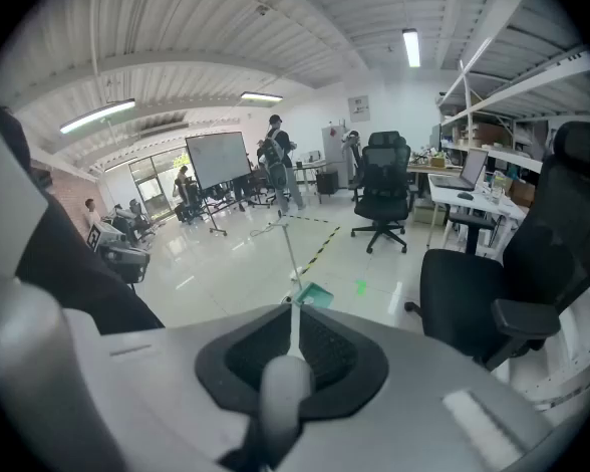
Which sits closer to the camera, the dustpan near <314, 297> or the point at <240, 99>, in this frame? The dustpan near <314, 297>
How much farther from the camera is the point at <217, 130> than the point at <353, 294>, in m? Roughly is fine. 3.6 m
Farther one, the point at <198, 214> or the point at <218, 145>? The point at <198, 214>
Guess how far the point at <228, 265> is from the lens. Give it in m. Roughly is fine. 1.8 m
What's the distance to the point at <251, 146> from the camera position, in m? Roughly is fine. 5.4 m
